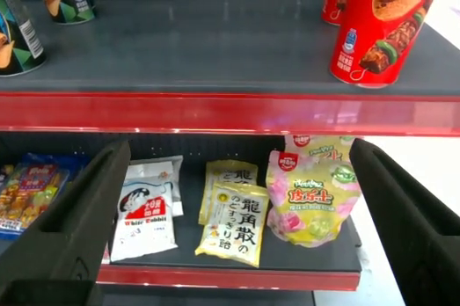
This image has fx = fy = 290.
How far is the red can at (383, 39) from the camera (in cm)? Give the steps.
Actual size ≈ 6.4 cm
Edge pixels: (341, 26), (411, 48)
Apparent size = √((411 − 341)² + (48 − 26)²) = 73 px
Depth = focal length × actual size / apparent size = 290 × 6.4 / 73 = 25.4 cm
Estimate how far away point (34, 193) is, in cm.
67.7
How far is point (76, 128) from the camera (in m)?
0.285
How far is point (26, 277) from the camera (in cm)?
6.4
